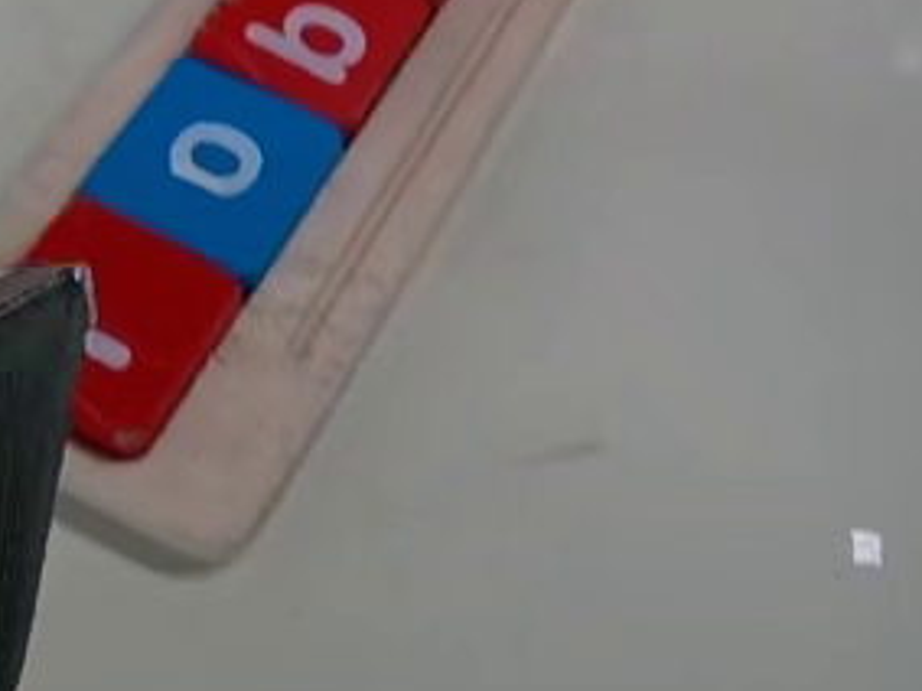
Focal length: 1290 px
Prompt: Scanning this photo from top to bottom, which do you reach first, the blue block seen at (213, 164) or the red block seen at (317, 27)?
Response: The red block.

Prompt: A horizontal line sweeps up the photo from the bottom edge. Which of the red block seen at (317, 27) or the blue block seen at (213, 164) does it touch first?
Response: The blue block.

